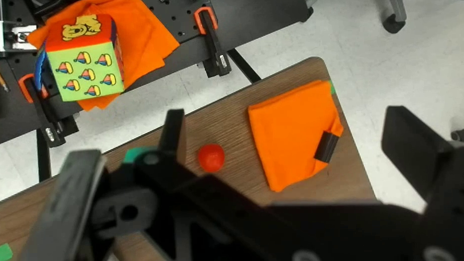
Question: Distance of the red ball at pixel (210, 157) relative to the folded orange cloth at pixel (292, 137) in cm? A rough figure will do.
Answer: 14 centimeters

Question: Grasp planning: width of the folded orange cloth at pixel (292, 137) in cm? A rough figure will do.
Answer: 16 centimeters

